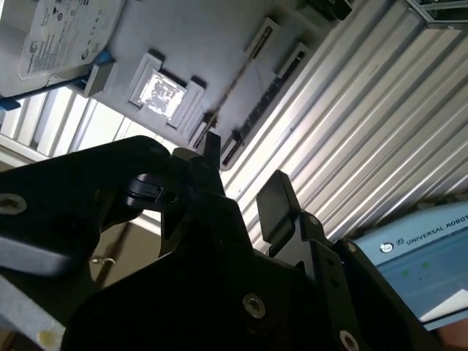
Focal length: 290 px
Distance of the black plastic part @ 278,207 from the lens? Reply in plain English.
The black plastic part @ 278,207 sits 13.6 cm from the camera.
